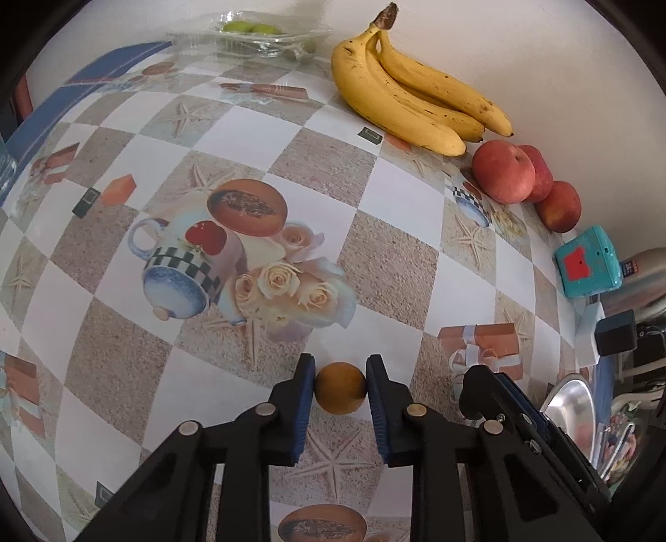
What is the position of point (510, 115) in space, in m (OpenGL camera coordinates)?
(0.245, 0.252, -0.232)

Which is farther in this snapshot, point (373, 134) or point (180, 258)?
point (373, 134)

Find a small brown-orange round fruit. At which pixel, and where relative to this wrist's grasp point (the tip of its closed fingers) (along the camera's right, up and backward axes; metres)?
[340,394], offset (0.002, -0.009, 0.026)

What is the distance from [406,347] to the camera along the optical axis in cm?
14.8

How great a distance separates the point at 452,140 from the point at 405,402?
0.23 meters

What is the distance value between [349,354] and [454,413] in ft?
0.28

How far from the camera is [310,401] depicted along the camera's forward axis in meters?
0.10

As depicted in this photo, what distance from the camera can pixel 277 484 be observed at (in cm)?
10.4

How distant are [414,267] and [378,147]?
11.3cm

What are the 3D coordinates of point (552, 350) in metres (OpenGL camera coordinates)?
(0.227, -0.060, -0.195)

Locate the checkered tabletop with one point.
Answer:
(316, 138)

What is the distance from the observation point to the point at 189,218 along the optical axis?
132mm

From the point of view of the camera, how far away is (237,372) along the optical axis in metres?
0.12

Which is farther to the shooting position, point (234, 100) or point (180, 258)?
point (234, 100)

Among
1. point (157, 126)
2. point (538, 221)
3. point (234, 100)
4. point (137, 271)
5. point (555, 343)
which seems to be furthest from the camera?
point (538, 221)

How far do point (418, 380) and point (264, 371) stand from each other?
90 millimetres

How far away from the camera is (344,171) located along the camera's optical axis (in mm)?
172

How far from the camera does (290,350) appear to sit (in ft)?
0.42

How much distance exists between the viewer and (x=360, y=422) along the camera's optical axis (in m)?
0.13
